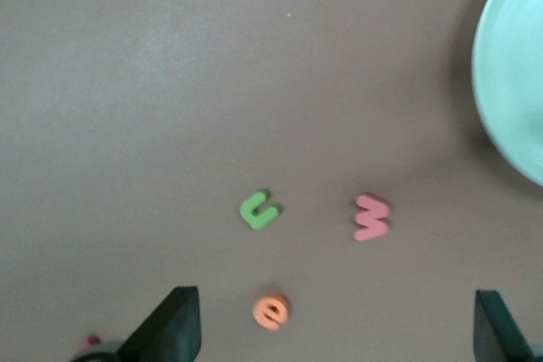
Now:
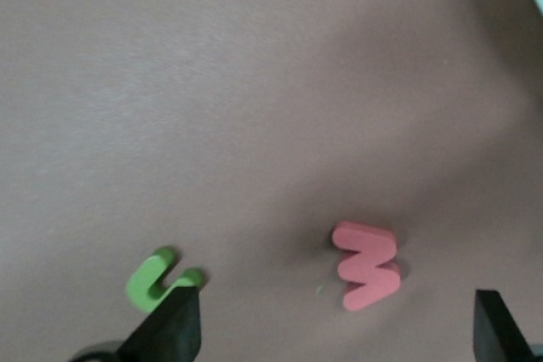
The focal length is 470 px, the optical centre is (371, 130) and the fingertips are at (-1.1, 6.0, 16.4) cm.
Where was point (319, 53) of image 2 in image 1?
[361, 94]
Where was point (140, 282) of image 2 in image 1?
[249, 206]
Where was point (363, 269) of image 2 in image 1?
[369, 219]
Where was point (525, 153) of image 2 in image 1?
[460, 171]
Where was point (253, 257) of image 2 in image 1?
[310, 202]
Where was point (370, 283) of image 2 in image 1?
[371, 227]
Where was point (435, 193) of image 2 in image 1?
[413, 186]
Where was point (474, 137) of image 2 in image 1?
[436, 158]
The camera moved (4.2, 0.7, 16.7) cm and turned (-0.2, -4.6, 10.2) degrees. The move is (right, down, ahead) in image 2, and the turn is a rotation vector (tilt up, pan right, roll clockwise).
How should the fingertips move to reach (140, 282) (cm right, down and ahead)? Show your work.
Match in image 1: (249, 206)
Lens distortion: small
Corrected for the turn = (249, 206) rotated by (0.2, 4.6, -10.2) degrees = (303, 220)
Shift in x = 303 - 140 = 163 px
Pixels from centre = 303 - 371 = -68 px
Depth = (focal length * move right - pixels from centre * move ahead) / shift = (470 * 4.2 - (-68) * 16.7) / 163 = (1974 - (-1135.6)) / 163 = 3109.6 / 163 = 19.1 cm
Right of the camera ≈ -9.5 cm
Down from the camera ≈ 6.3 cm
From the fingertips = (right, down, depth) - fingertips = (-9.5, 6.3, 19.1) - (-1.1, 6.0, 16.4) = (-8.4, 0.3, 2.7) cm
Would closing now pinch that exact spot? no
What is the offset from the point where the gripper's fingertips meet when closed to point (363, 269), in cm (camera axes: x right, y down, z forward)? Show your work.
Match in image 1: (369, 219)
Lens distortion: small
Corrected for the turn = (369, 219) rotated by (0.2, 4.6, -10.2) degrees = (422, 213)
Shift in x = 422 - 363 = 59 px
Pixels from centre = 422 - 371 = 51 px
Depth = (focal length * move right - pixels from centre * move ahead) / shift = (470 * 4.2 - 51 * 16.7) / 59 = (1974 - 851.7) / 59 = 1122.3 / 59 = 19.0 cm
Right of the camera = (x - centre x) * depth / focal length = (363 - 371) * 19.0 / 470 = -0.3 cm
Down from the camera = (y - centre y) * depth / focal length = (269 - 130) * 19.0 / 470 = 5.6 cm
From the fingertips = (right, down, depth) - fingertips = (-0.3, 5.6, 19.0) - (-1.1, 6.0, 16.4) = (0.8, -0.4, 2.6) cm
Would closing now pinch that exact spot? no
